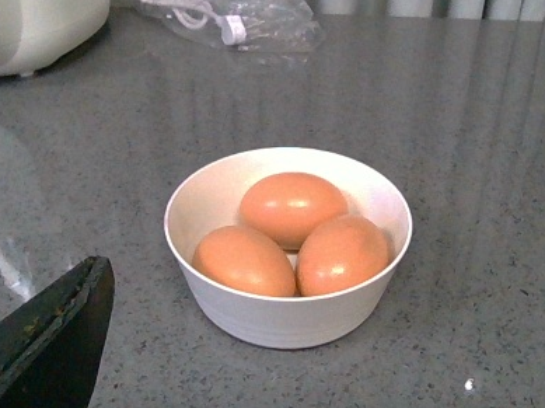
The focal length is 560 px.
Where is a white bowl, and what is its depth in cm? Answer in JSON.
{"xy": [205, 202], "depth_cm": 29.7}
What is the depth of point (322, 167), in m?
0.315
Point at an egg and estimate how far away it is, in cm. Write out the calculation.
Position in the image: (345, 251)
Edges: (296, 268), (386, 238)
Size in pixels = √((386 - 296)² + (268 - 238)²) = 95 px
Physical size ≈ 4.6 cm
Depth = focal length × physical size / size in pixels = 560 × 4.6 / 95 = 27.1 cm
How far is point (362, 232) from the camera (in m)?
0.265
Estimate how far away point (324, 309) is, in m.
0.233
